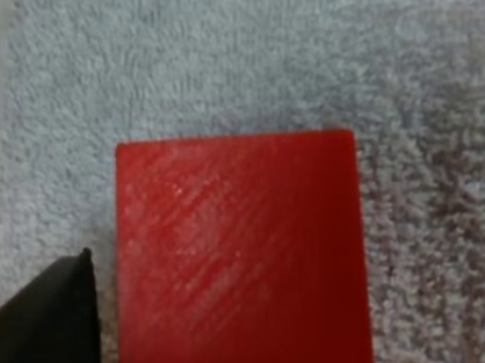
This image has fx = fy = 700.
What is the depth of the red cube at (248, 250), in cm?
11.0
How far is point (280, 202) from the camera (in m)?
0.112
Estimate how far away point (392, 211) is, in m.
0.149
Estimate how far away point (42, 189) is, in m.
0.155
